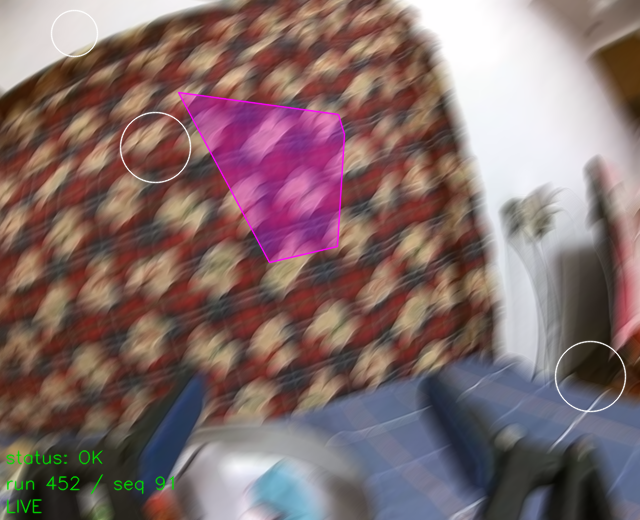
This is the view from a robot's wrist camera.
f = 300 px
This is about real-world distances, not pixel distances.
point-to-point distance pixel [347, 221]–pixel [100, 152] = 43cm.
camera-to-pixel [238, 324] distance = 42cm.
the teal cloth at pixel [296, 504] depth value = 15cm.
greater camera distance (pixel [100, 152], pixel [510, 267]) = Pixel [510, 267].
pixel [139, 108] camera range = 40cm.
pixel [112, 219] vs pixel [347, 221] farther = Pixel [347, 221].
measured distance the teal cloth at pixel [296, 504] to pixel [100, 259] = 40cm.
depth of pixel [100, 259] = 35cm.
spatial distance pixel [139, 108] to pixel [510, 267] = 81cm.
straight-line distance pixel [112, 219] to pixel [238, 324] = 25cm.
